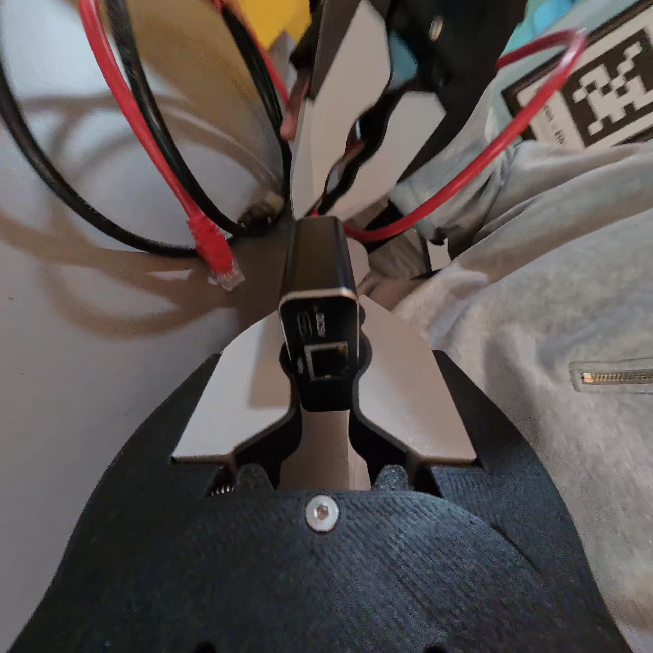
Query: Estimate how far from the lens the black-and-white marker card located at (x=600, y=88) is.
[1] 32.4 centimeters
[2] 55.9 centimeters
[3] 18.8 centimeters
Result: [2]
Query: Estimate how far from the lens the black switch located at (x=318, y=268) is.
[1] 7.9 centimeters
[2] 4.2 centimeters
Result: [1]
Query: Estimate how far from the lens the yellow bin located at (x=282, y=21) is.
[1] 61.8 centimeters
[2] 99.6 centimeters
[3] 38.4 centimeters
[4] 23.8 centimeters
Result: [4]
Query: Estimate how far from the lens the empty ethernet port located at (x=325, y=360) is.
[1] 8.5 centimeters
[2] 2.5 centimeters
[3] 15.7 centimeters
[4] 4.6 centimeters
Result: [1]
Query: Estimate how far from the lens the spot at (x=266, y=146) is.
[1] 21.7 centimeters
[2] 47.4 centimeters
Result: [1]
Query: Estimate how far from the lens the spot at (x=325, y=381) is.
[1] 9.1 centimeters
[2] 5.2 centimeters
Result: [1]
